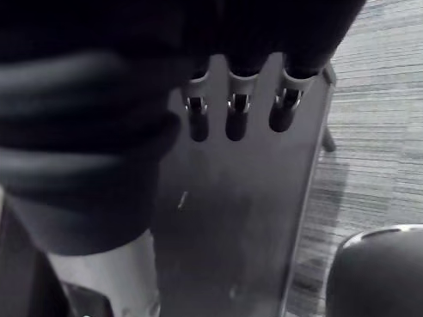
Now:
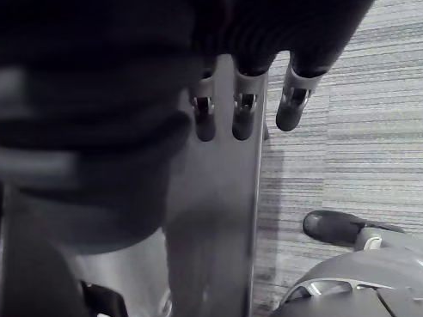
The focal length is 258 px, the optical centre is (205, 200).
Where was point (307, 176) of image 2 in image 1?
[371, 193]
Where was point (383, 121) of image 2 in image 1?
out of view
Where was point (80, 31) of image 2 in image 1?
on the gripper
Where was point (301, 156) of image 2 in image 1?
[368, 172]
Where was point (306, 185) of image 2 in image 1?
[369, 203]
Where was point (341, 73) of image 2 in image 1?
out of view
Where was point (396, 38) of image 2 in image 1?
out of view
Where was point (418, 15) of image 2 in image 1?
out of view
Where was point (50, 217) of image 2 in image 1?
on the gripper
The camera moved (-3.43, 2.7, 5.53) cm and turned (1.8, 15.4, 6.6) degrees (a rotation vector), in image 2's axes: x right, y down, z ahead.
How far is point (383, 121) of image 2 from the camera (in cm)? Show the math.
Same point in image 1: out of view, so can't triangulate
Depth ≈ 54.9 cm
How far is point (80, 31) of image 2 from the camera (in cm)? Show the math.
Same point in image 1: it moves with the camera, so can't triangulate
Depth ≈ 3.7 cm
